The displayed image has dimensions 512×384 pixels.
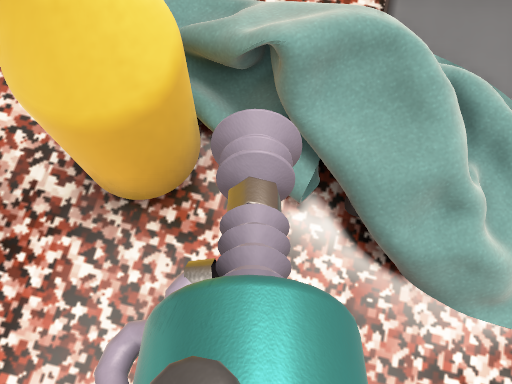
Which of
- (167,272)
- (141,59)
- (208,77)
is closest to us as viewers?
(141,59)

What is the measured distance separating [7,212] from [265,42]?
0.165m

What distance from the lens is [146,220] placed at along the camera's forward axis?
249 millimetres

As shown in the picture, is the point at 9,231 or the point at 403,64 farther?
the point at 9,231

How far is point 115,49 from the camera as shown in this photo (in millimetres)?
140

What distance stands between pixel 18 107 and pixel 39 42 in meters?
0.153

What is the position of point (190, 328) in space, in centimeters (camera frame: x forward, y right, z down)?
(6.8, -1.0, 2.0)

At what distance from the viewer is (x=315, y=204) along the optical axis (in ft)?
0.838

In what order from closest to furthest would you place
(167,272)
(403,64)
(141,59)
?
(141,59) → (403,64) → (167,272)

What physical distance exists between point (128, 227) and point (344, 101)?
0.436 feet

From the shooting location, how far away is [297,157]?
0.411 ft

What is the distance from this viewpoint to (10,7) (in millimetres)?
125

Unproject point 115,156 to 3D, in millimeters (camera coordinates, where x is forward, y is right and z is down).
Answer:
(185, -57, -14)

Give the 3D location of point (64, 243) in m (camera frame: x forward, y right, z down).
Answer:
(0.244, -0.103, 0.028)

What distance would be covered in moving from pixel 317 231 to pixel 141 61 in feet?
0.460

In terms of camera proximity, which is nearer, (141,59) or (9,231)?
(141,59)

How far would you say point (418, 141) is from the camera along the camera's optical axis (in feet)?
0.727

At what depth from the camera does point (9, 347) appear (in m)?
0.228

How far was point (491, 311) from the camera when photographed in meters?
0.240

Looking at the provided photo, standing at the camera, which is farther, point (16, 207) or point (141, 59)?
point (16, 207)

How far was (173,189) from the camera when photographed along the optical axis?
0.250 metres

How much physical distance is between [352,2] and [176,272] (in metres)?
0.203

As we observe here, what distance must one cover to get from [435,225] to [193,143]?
129 mm
